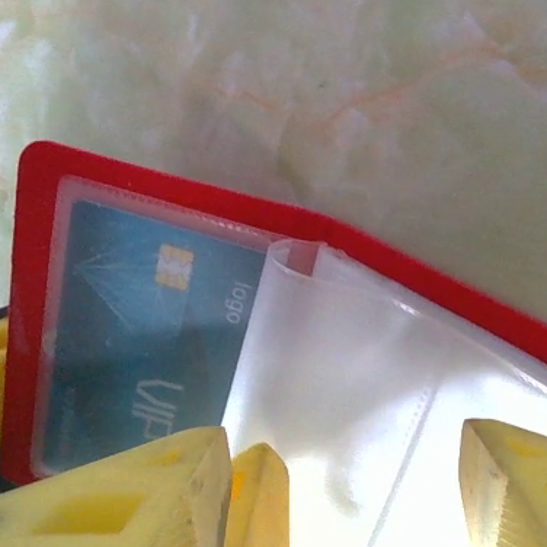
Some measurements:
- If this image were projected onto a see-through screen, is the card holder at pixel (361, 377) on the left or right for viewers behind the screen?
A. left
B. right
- A
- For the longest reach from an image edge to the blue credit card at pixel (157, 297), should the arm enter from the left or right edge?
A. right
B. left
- A
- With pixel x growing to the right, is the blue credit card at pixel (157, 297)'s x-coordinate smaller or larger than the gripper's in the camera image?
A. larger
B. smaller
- B
